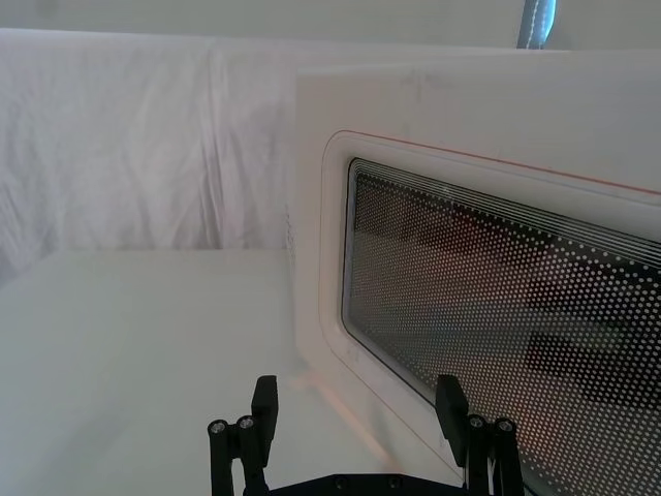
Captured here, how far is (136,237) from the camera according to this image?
2.179 feet

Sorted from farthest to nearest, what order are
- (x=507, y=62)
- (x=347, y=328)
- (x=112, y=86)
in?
(x=112, y=86) → (x=347, y=328) → (x=507, y=62)

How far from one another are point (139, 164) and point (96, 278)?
0.198 m

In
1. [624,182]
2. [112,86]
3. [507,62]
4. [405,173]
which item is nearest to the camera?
[624,182]

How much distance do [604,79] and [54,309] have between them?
0.526m

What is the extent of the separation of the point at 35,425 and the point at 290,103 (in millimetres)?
500

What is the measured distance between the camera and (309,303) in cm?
32.4

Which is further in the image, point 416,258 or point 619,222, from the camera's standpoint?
point 416,258

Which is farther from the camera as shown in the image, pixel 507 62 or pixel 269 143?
pixel 269 143

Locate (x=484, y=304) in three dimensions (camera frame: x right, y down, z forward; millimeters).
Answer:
(72, 26, 193)

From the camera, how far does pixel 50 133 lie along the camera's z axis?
1.961 feet

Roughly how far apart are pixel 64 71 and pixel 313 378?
557 mm

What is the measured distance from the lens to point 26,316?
1.433 ft

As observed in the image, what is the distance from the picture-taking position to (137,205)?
64.7cm

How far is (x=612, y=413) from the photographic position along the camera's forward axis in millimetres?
153

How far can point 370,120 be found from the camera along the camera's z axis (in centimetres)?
22.4

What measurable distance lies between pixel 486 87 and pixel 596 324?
101 millimetres

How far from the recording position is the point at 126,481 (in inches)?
10.56

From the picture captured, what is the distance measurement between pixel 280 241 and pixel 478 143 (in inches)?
21.56

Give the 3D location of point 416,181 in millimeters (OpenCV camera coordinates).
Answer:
(43, -35, 210)

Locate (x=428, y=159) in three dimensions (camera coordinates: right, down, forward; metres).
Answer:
(0.046, -0.043, 0.197)

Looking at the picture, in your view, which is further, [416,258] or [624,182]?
[416,258]

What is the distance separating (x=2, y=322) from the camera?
0.423 meters
